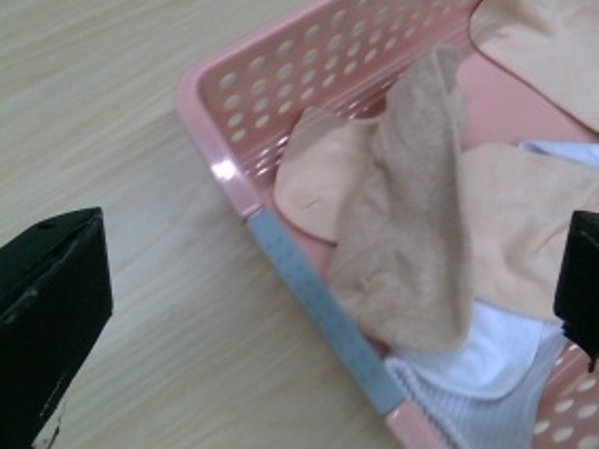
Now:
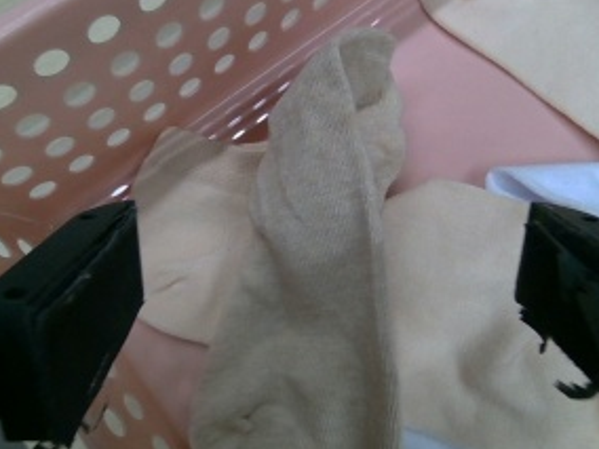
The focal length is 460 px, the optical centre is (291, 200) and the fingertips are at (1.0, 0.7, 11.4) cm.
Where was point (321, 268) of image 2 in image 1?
[421, 180]
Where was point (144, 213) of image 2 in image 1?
[291, 159]
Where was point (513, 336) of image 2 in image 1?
[538, 233]
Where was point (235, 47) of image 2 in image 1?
[358, 57]
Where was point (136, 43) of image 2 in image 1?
[320, 44]
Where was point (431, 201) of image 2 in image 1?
[484, 155]
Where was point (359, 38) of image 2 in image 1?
[444, 50]
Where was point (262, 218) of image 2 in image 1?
[384, 152]
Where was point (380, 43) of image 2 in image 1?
[454, 56]
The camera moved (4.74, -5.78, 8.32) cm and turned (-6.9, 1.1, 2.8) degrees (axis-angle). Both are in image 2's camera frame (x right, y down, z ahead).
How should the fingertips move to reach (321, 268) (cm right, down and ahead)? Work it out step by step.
Same point in image 1: (421, 180)
Lens distortion: small
Without the rotation = (421, 180) rotated by (6.9, -1.1, -2.8) degrees = (411, 118)
Shift in y = 118 - 268 = -150 px
Pixels from centre = 118 - 200 = -82 px
Depth = (focal length · move down - pixels from centre · move ahead) / shift = (460 · (-5.78) - (-82) · 8.32) / (-150) = (-2658.8 - (-682.24)) / (-150) = -1976.56 / (-150) = 13.2 cm
Right of the camera = (x - centre x) · depth / focal length = (321 - 291) · 13.2 / 460 = 0.9 cm
Down from the camera = (y - centre y) · depth / focal length = (268 - 200) · 13.2 / 460 = 2.0 cm
From the fingertips = (right, down, depth) - fingertips = (0.9, 2.0, 13.2) - (1.0, 0.7, 11.4) = (-0.1, 1.3, 1.8) cm
Between the fingers? maybe
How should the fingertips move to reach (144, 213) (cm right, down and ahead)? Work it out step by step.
Same point in image 1: (291, 159)
Lens distortion: small
Without the rotation = (291, 159) rotated by (6.9, -1.1, -2.8) degrees = (279, 103)
Shift in x = 279 - 144 = 135 px
Pixels from centre = 279 - 291 = -12 px
Depth = (focal length · move right - pixels from centre · move ahead) / shift = (460 · 4.74 - (-12) · 8.32) / 135 = (2180.4 - (-99.84)) / 135 = 2280.24 / 135 = 16.9 cm
Right of the camera = (x - centre x) · depth / focal length = (144 - 291) · 16.9 / 460 = -5.4 cm
Down from the camera = (y - centre y) · depth / focal length = (213 - 200) · 16.9 / 460 = 0.5 cm
From the fingertips = (right, down, depth) - fingertips = (-5.4, 0.5, 16.9) - (1.0, 0.7, 11.4) = (-6.4, -0.2, 5.5) cm
Between the fingers? no
